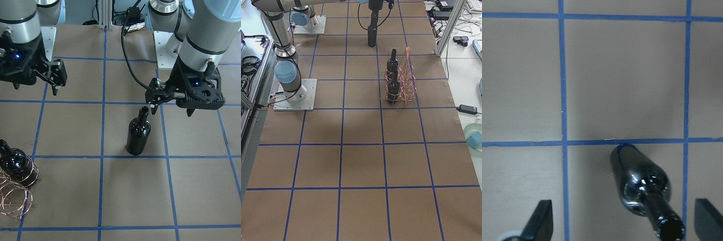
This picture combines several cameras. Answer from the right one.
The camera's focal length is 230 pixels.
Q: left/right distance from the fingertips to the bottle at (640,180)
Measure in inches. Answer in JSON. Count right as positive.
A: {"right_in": 1.3}
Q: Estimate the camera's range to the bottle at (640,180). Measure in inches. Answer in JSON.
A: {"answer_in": 11.5}
